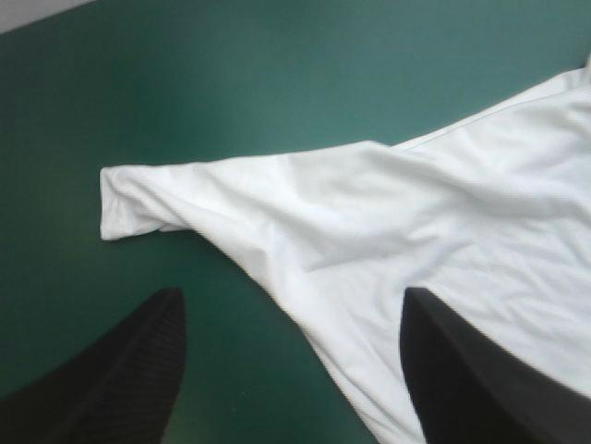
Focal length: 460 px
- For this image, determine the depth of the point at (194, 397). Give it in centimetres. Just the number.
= 38.0
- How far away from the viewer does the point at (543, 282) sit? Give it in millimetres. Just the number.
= 384
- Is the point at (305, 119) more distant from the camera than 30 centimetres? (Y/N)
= Y
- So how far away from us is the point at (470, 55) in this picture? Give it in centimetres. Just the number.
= 45.1
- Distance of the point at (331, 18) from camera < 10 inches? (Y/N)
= N
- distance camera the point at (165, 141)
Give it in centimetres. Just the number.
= 45.4
